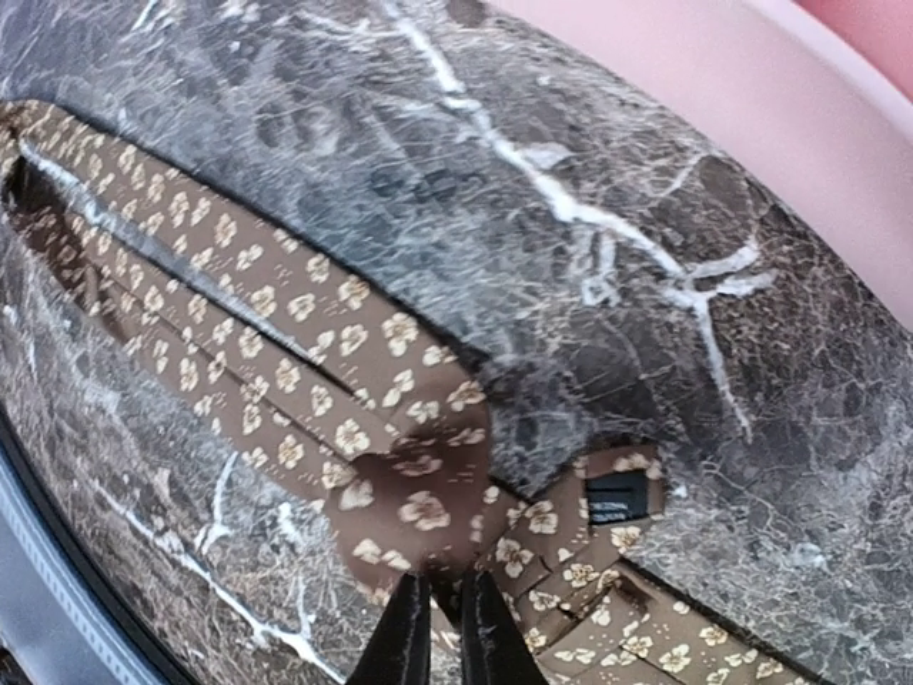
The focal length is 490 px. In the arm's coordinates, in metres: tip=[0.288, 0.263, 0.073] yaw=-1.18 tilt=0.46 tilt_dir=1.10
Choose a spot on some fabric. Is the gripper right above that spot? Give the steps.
Fabric: pixel (340, 398)
Spot straight below the gripper: (503, 488)
Gap right in the picture ≈ -0.058 m
Gap up in the picture ≈ 0.025 m
Picture right, in the arm's axes = (cos(yaw), sin(yaw)) = (cos(-1.18), sin(-1.18)) = (0.381, -0.925)
Picture up, in the arm's axes = (-sin(yaw), cos(yaw)) = (0.925, 0.381)
Move = gap right × picture right + gap up × picture up = -0.058 × (0.381, -0.925) + 0.025 × (0.925, 0.381) = (0.001, 0.063) m
Goal = tip + move = (0.288, 0.263) + (0.001, 0.063) = (0.289, 0.326) m
Distance to move = √(0.001² + 0.063²) = 0.063 m
Lined up (within 0.02 m)? 0.063 ≥ 0.02, so no
